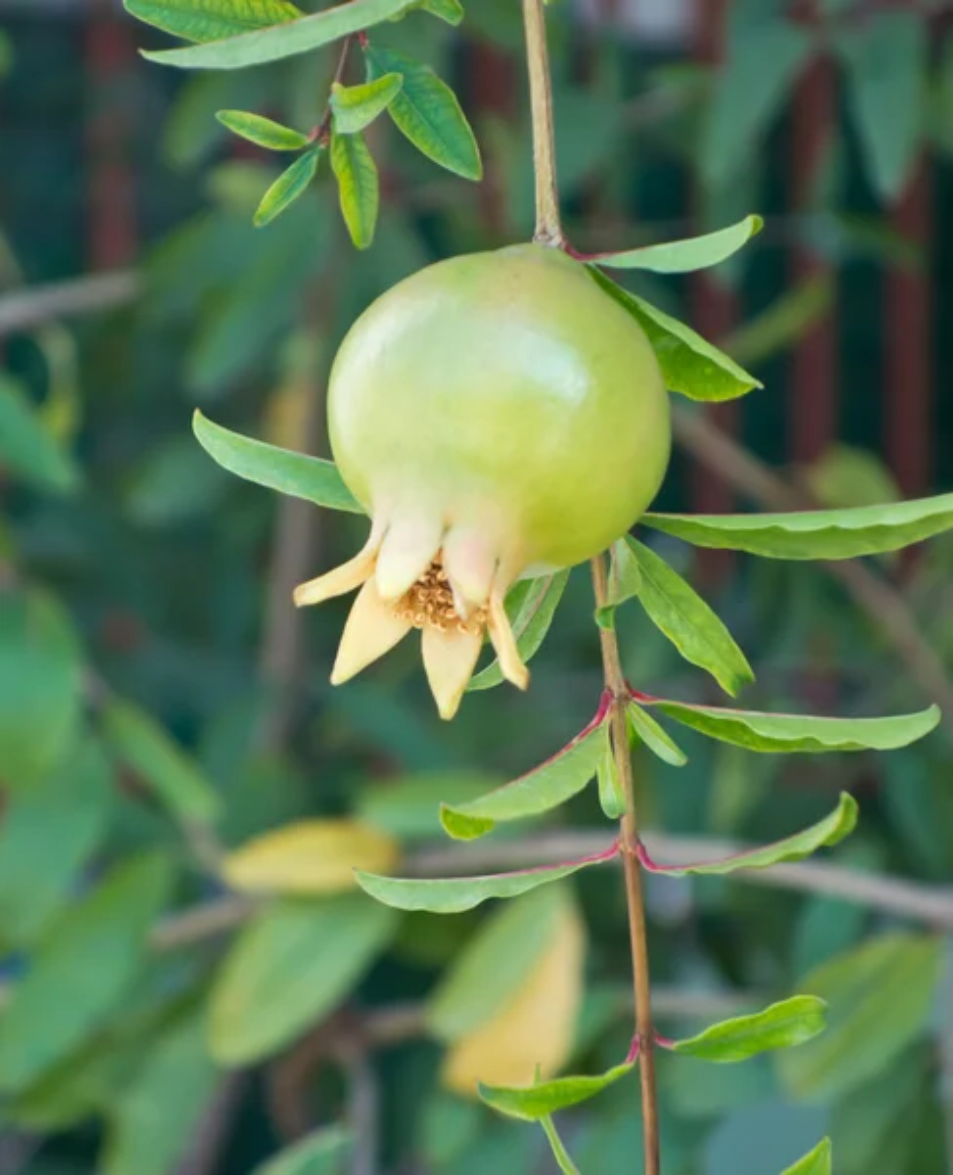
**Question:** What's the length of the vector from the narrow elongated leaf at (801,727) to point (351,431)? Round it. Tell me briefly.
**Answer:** It comes to 9 cm.

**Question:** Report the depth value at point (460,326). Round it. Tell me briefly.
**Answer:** Estimated at 45 cm.

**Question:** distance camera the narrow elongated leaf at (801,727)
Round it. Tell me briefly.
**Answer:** I'd say 46 cm.

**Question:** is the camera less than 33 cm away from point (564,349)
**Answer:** no

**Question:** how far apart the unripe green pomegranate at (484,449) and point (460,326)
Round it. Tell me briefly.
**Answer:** About 2 cm.

